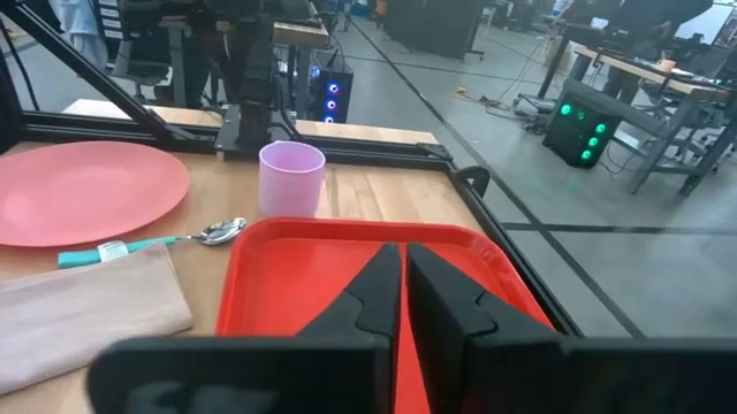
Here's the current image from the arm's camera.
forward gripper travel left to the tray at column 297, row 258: 12.4 in.
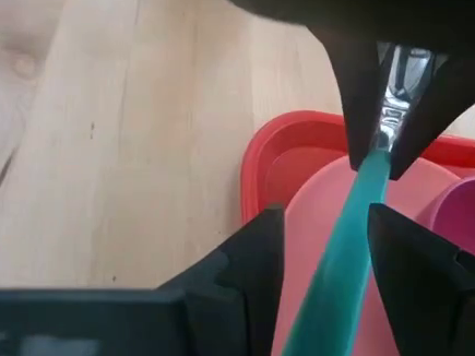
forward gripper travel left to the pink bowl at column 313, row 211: 4.4 in.
